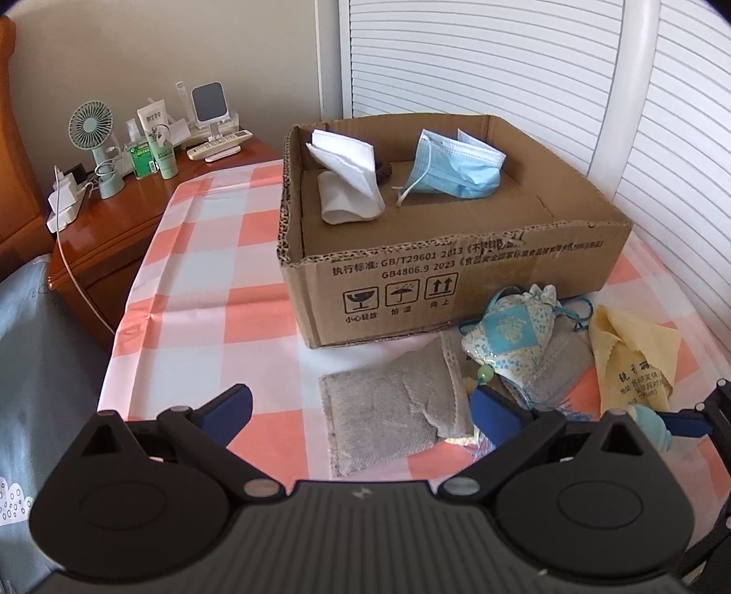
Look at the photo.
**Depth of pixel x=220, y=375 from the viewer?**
Pixel x=220, y=375 sits about 22 cm away.

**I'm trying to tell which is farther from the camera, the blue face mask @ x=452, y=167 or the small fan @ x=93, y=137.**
The small fan is deeper.

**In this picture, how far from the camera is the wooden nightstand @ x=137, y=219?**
About 46 cm from the camera.

